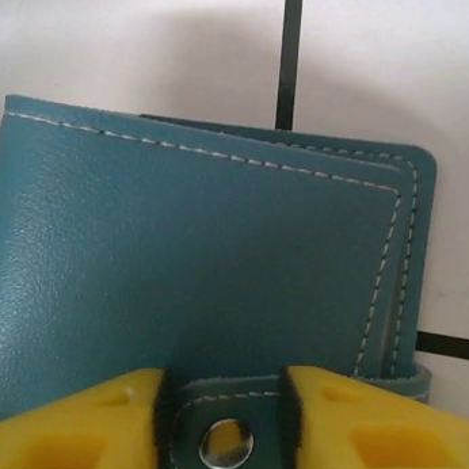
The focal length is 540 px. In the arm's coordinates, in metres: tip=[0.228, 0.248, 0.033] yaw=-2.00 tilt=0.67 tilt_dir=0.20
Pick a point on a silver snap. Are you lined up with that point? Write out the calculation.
Silver snap: at (224, 445)
Where the gripper would land if lowered straight down: (228, 397)
Error right in the picture: about 0.001 m
Error up in the picture: about -0.007 m
Picture right, in the arm's axes = (cos(yaw), sin(yaw)) = (cos(-2.00), sin(-2.00)) = (-0.416, -0.909)
Picture up, in the arm's axes = (-sin(yaw), cos(yaw)) = (0.909, -0.416)
Move = error right * picture right + error up * picture up = 0.001 * (-0.416, -0.909) + (-0.007) * (0.909, -0.416) = (-0.007, 0.002) m
New position = tip + move = (0.228, 0.248) + (-0.007, 0.002) = (0.221, 0.250) m
Distance to move = sqrt((-0.007)^2 + 0.002^2) = 0.007 m
Lined up (within 0.02 m)? 0.007 < 0.02, so yes
